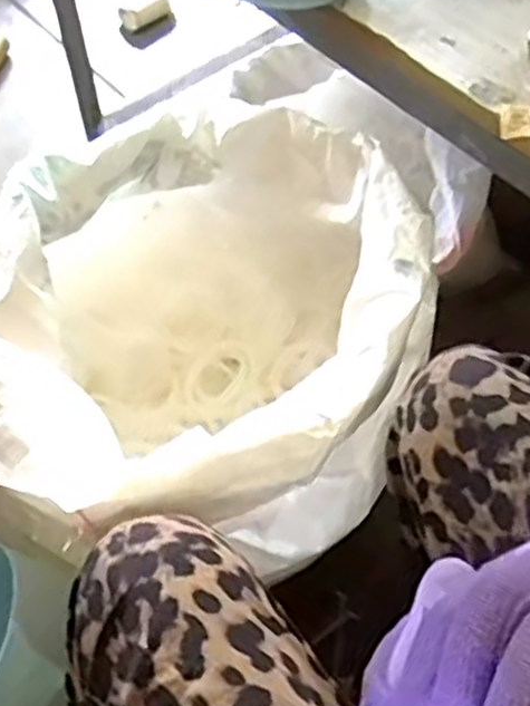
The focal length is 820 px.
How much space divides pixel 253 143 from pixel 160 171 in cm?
8.7

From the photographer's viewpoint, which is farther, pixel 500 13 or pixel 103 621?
pixel 500 13

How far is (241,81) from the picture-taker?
1045 millimetres

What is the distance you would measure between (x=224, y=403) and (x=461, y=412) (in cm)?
24.5

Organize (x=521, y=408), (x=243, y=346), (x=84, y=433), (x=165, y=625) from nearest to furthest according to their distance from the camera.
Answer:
(x=165, y=625), (x=521, y=408), (x=84, y=433), (x=243, y=346)

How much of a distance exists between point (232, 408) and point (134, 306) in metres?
0.136

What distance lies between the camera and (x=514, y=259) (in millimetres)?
1276

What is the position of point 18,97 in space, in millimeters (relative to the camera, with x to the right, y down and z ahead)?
(-481, -498, 1566)

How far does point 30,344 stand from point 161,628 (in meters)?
0.239

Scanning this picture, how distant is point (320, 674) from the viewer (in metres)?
0.478

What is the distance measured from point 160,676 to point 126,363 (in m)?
0.339

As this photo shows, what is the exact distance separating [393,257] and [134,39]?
3.997 ft

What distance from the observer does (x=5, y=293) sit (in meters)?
0.584

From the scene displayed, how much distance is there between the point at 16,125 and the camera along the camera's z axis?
60.19 inches

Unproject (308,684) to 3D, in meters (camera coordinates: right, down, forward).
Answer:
(0.024, 0.186, 0.471)

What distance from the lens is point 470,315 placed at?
3.649 feet

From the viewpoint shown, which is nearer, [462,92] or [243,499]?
[243,499]

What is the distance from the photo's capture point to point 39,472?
536 millimetres

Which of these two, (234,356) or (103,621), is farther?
(234,356)

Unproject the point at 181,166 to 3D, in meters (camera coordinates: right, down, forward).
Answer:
(-0.071, -0.157, 0.682)

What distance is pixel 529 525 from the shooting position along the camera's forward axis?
1.581ft

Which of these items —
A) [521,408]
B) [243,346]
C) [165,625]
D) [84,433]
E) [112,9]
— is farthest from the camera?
[112,9]

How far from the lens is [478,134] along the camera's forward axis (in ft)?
2.041
